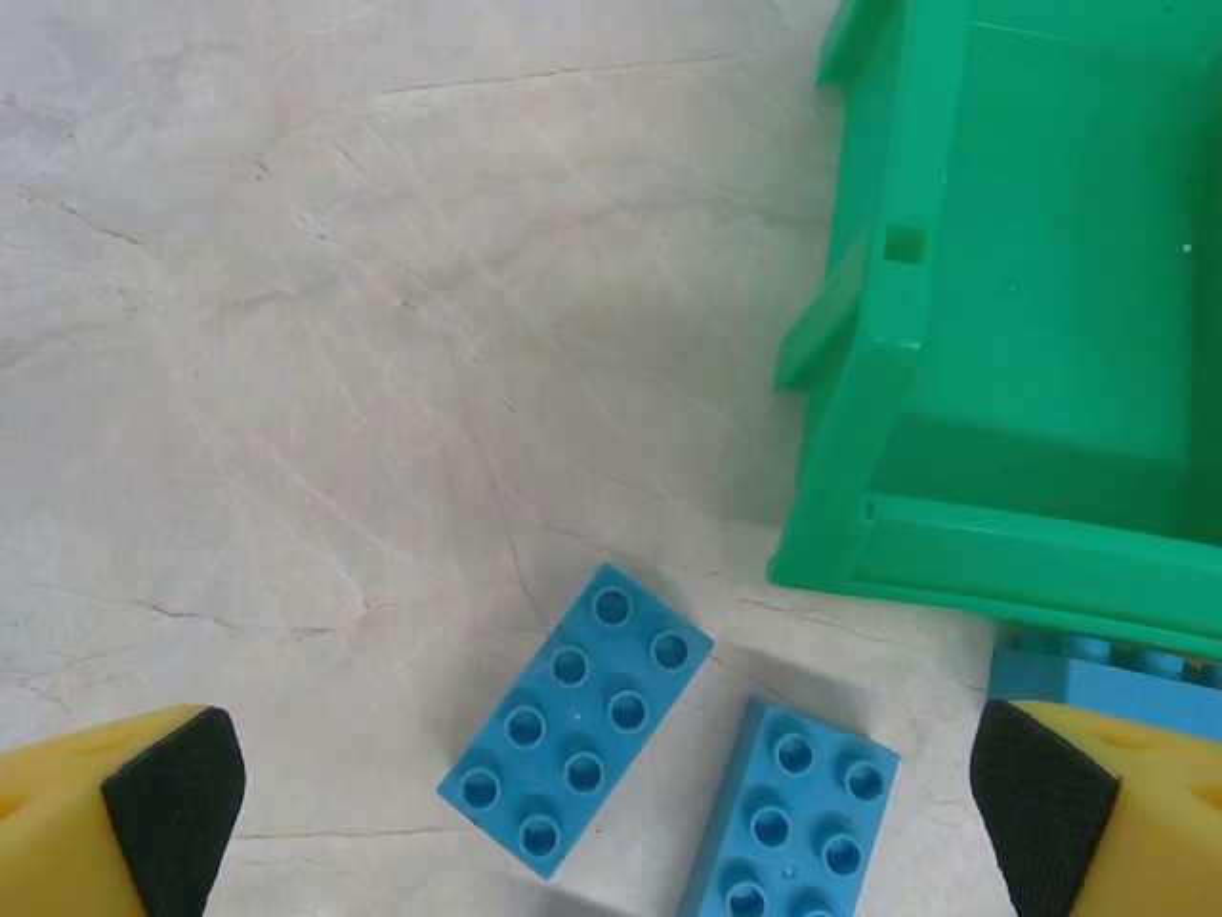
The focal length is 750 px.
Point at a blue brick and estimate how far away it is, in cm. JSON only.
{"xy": [569, 726], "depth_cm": 16.6}
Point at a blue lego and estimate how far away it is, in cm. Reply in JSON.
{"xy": [1156, 688], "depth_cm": 15.6}
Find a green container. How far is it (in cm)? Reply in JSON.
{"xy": [1003, 354], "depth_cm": 19.8}
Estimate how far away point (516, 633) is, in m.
0.189
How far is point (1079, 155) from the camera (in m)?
0.209
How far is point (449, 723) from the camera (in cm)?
18.5
